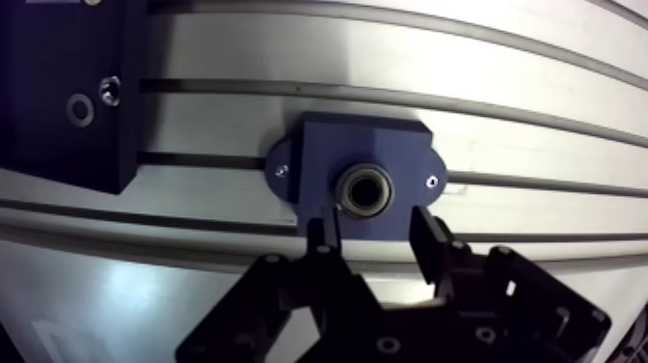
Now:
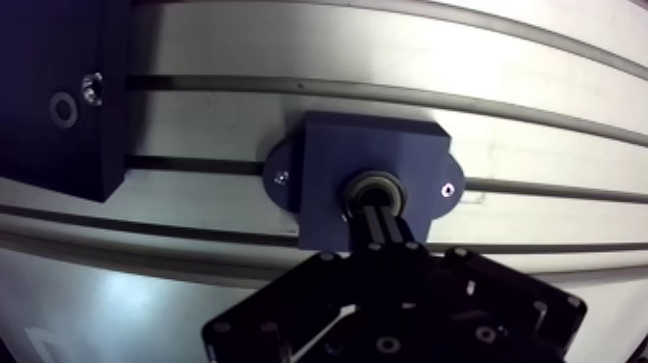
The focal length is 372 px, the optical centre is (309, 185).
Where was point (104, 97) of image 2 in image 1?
[121, 99]
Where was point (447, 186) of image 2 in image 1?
[432, 179]
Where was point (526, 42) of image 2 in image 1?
[502, 48]
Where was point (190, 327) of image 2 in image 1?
[194, 315]
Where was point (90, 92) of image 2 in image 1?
[107, 94]
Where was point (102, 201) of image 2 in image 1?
[118, 193]
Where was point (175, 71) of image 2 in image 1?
[185, 75]
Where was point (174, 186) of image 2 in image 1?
[182, 180]
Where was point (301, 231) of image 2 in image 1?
[299, 221]
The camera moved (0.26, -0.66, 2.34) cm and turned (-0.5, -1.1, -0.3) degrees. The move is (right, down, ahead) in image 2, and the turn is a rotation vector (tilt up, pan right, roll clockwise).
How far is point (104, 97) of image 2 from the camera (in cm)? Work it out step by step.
In image 1: (121, 99)
Lens distortion: too large to triangulate
Depth: about 16.9 cm
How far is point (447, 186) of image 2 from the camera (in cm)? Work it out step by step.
In image 1: (432, 179)
Lens distortion: too large to triangulate
Depth: about 21.1 cm
